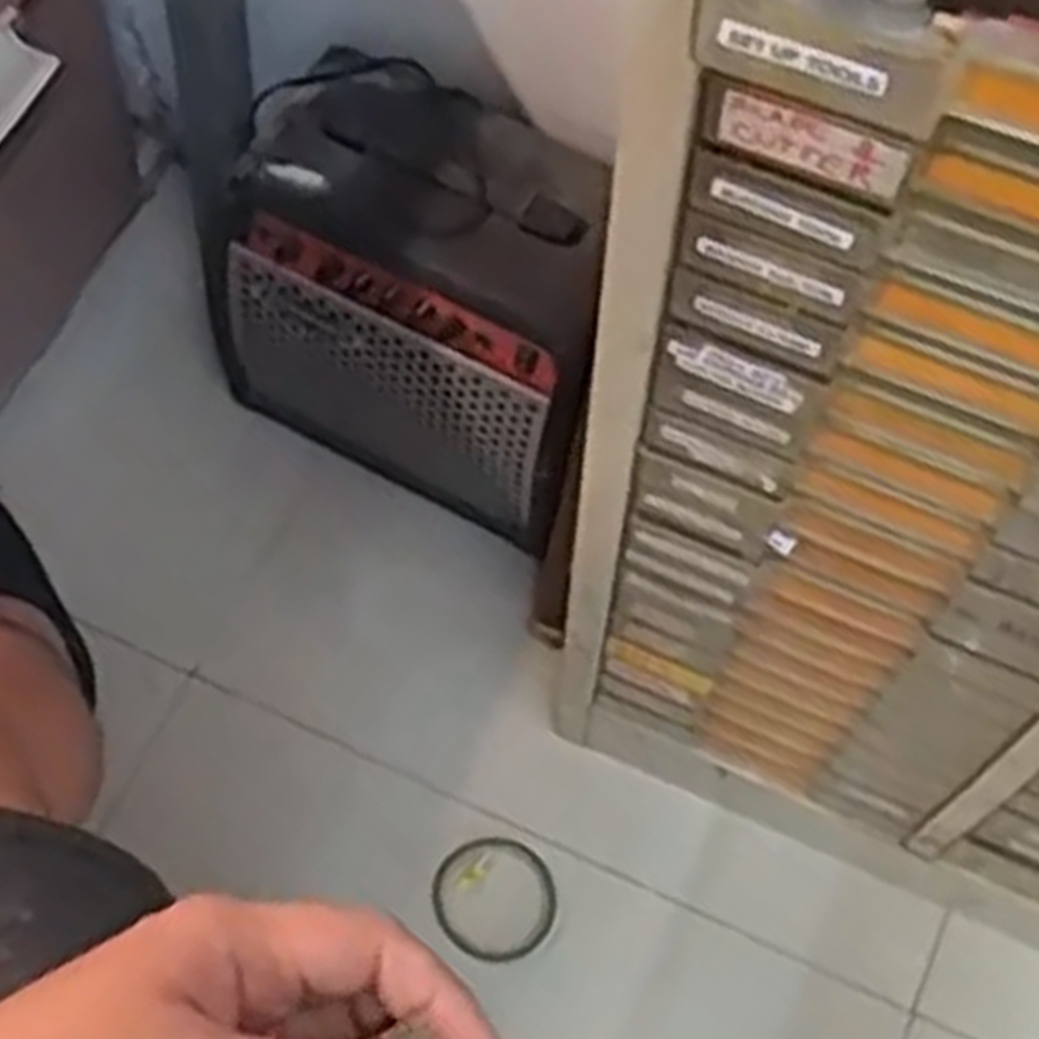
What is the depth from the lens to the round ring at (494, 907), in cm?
112.4
